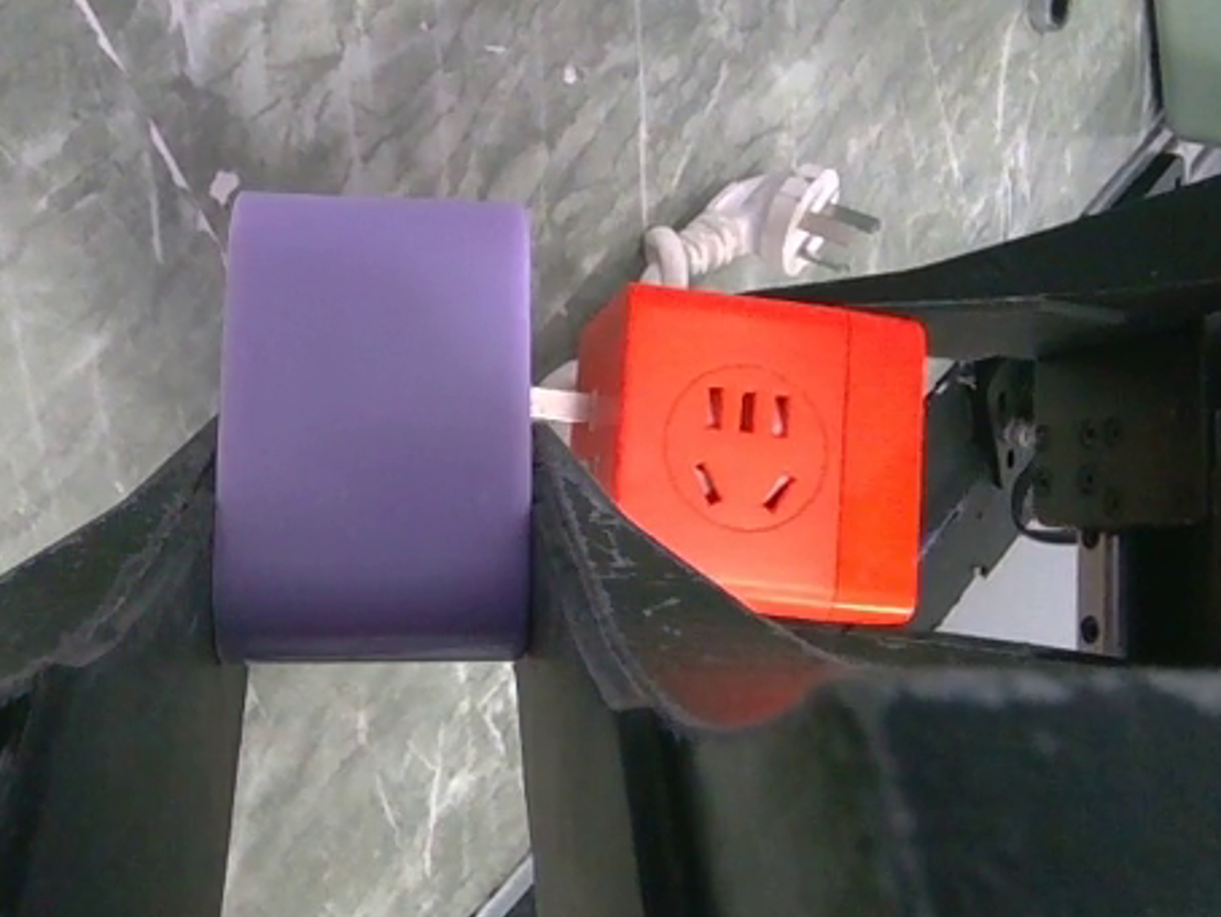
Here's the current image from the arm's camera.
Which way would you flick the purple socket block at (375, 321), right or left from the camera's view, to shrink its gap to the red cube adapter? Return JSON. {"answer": "right"}
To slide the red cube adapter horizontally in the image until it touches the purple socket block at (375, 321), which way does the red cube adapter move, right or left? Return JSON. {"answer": "left"}
